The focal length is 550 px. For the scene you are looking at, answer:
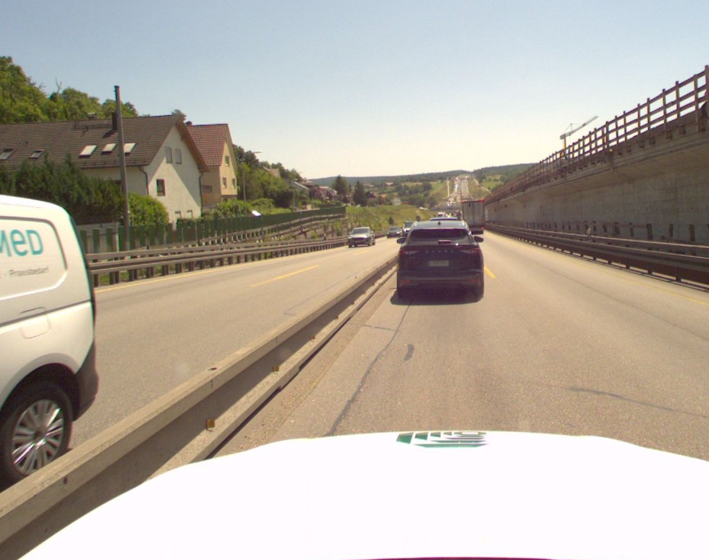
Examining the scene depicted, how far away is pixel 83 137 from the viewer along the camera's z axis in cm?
4833

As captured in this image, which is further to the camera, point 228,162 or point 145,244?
point 228,162

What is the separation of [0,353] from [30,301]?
0.35 m

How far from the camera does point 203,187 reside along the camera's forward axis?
5756 centimetres

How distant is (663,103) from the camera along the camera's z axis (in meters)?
17.8

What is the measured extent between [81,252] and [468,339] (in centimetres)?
474

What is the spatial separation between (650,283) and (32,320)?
1242 centimetres

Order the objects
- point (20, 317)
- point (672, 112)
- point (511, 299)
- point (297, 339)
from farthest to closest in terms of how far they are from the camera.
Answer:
1. point (672, 112)
2. point (511, 299)
3. point (297, 339)
4. point (20, 317)

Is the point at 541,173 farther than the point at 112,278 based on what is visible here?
Yes

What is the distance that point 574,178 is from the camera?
32.6 meters

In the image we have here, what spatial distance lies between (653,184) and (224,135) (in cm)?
5564

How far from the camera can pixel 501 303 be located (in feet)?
33.6

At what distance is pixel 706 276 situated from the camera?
1313 centimetres

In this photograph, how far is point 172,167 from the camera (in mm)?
50186

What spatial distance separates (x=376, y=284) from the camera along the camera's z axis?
42.9 feet

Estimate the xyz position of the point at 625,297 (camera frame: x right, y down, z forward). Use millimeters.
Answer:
(5354, 359, 10300)

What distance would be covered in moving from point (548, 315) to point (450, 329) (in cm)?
196

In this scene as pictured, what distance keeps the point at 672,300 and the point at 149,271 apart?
29.4 ft

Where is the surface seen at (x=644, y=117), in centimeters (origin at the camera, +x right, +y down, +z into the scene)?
(1162, -636, 2010)

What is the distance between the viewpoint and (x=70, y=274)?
4.04 metres

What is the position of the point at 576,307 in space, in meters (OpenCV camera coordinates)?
(3.99, 0.48, 9.48)

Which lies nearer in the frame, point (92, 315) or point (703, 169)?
point (92, 315)

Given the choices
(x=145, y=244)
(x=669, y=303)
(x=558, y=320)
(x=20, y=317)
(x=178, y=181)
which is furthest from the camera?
(x=178, y=181)
